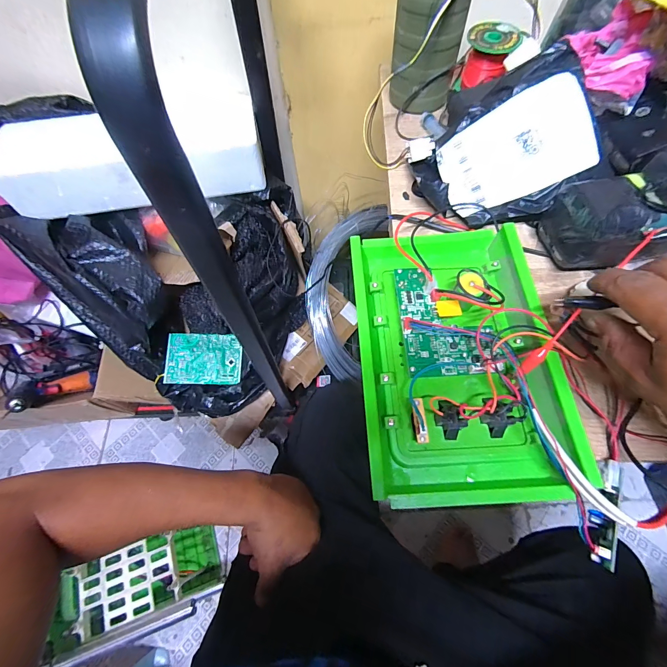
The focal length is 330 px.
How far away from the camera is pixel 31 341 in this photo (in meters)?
0.828

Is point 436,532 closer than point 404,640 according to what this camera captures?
No

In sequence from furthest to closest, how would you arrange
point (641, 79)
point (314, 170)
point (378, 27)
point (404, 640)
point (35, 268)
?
point (314, 170) > point (35, 268) > point (378, 27) > point (404, 640) > point (641, 79)

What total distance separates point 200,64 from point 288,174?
0.265 meters

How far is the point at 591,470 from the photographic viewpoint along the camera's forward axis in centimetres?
25.1

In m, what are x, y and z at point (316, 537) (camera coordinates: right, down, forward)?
(-0.021, 0.252, 0.412)

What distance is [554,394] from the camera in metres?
0.283

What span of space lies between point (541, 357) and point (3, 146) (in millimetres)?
927

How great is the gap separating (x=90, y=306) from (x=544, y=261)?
802mm

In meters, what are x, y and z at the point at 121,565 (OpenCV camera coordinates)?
(-0.465, 0.511, 0.733)

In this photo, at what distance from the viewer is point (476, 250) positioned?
372 mm

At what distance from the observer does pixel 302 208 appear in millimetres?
913

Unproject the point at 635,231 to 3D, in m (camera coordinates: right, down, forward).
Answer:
(0.272, -0.092, 0.301)

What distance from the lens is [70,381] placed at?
2.838ft

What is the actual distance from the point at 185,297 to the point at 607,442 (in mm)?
728

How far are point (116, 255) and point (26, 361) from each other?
1.616 ft

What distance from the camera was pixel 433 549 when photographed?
34.25 inches

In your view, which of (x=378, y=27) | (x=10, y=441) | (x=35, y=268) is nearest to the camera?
(x=378, y=27)

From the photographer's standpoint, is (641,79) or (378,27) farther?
(378,27)

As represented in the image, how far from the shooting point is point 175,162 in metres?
0.222

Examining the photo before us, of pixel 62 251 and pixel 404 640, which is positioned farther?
pixel 62 251

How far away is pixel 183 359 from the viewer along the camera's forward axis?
2.533 feet

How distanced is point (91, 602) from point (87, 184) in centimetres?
86.9
